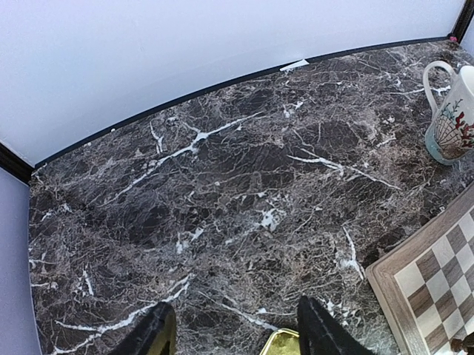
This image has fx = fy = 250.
[request] Give the two-axis move, ignoring depth, that centers the gripper on the gold tray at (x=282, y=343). In inches, please.
[reply] Right 2.2 inches and down 7.1 inches
[request] Compute the distance between the fingertips and the coral-patterned mug. In inches, please.
[reply] 14.3 inches
[request] How far ahead of the fingertips, in the direction they point, is the gold tray? In inches, please.
[reply] 3.2 inches
